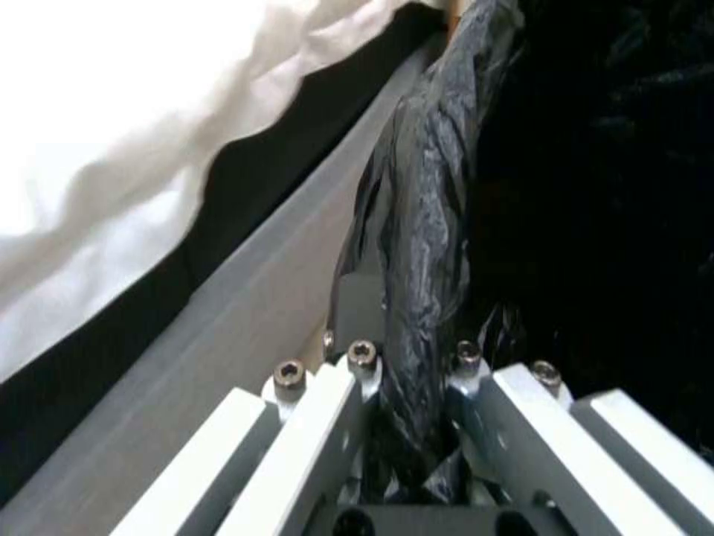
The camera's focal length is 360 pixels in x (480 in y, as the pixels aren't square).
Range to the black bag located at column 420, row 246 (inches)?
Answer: 3.9
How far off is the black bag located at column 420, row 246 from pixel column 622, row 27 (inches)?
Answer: 5.2
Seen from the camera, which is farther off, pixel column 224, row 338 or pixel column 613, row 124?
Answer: pixel column 224, row 338
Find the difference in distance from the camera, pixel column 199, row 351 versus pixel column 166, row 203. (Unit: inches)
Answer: 5.3
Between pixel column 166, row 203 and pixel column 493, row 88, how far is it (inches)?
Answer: 8.9
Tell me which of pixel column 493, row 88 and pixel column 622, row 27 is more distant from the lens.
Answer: pixel column 622, row 27
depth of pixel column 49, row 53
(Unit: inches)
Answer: 6.8
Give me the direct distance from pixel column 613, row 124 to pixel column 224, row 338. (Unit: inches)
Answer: 15.3
